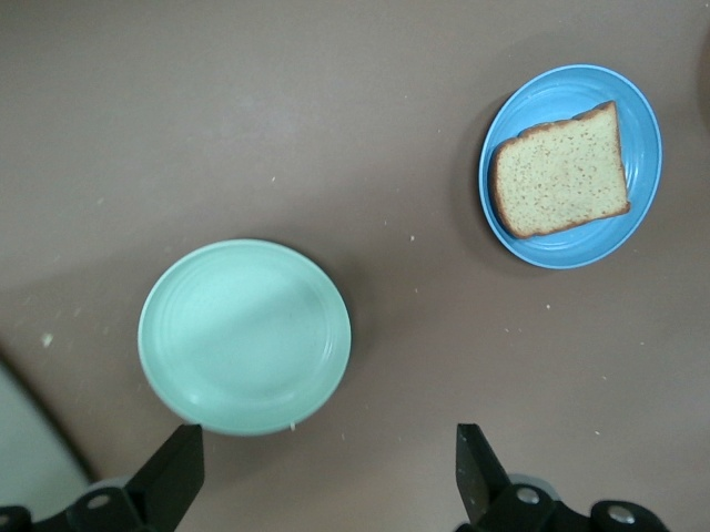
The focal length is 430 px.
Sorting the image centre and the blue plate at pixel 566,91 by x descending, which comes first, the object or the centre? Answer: the object
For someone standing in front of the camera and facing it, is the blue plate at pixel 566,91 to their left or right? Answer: left
